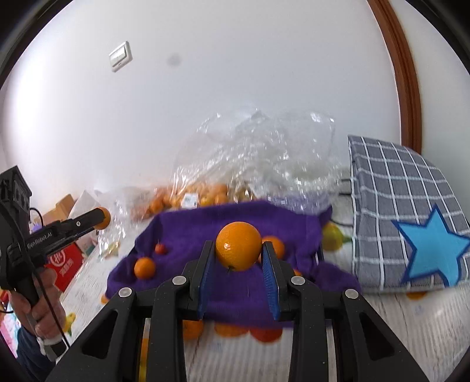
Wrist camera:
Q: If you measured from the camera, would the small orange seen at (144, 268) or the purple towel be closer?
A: small orange
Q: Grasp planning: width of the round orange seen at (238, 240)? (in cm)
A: 2.9
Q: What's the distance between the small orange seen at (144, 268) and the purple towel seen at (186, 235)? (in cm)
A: 11.7
